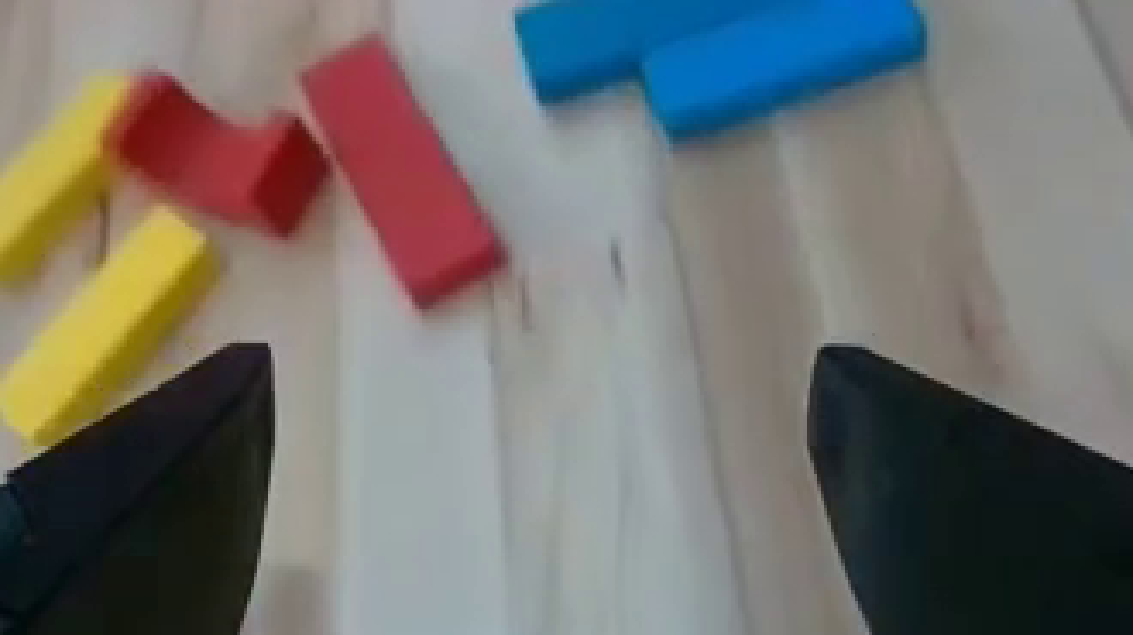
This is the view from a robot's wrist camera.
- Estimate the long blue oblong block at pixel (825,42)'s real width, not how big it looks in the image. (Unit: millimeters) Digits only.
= 27
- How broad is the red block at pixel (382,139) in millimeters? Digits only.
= 28
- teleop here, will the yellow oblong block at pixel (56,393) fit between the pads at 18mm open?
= No
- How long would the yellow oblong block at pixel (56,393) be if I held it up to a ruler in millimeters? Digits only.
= 76
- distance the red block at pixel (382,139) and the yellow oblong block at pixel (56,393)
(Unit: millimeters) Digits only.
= 119
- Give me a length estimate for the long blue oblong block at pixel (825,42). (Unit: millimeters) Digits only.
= 78
